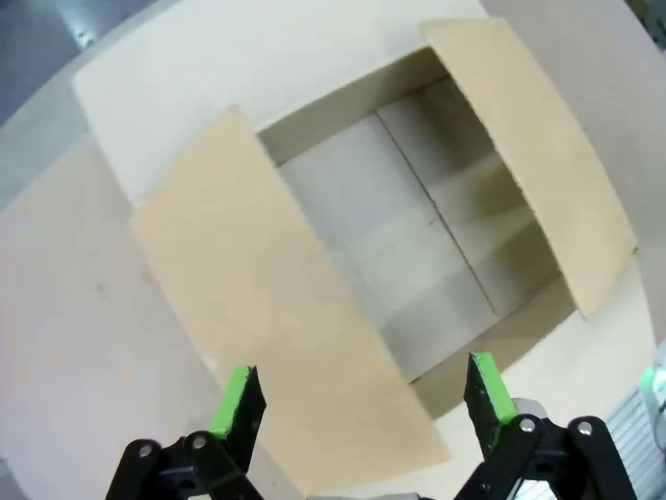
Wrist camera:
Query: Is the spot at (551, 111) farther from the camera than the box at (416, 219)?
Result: nope
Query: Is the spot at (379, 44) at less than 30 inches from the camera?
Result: yep
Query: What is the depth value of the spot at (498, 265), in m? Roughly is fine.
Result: The camera is 0.37 meters from the spot at (498, 265).
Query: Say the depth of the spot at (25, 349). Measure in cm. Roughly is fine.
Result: I'd estimate 35 centimeters.
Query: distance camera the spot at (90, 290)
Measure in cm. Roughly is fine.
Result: 35 centimeters from the camera.
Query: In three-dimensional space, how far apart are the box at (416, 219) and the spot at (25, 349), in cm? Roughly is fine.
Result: Somewhere around 49 centimeters.
